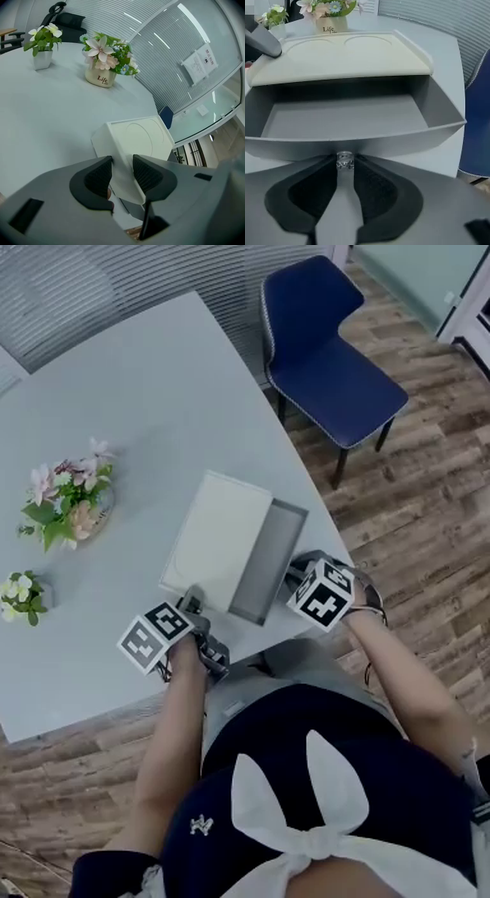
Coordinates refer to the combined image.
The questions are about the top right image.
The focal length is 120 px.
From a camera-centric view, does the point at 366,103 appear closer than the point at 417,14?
Yes

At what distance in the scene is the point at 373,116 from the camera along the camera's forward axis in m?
0.166

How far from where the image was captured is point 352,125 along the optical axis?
0.507ft

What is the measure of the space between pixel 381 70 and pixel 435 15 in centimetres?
81.8

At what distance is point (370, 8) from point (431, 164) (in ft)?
3.328

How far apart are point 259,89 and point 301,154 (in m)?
0.107

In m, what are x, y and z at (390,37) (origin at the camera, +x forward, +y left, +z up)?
(0.187, -0.051, 0.158)

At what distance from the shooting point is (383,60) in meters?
0.136

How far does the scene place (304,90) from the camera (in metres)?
0.175

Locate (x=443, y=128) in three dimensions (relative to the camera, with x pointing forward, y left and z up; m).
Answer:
(0.121, -0.082, -0.009)

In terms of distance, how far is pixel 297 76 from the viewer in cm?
10.7

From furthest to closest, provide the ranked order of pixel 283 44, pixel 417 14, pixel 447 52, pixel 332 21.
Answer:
pixel 417 14 → pixel 447 52 → pixel 332 21 → pixel 283 44

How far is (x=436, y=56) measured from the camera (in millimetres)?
322

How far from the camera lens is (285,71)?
0.109 meters

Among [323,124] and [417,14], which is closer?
[323,124]

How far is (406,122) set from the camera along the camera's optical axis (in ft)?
0.543

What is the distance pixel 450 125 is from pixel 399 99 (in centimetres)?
8.7
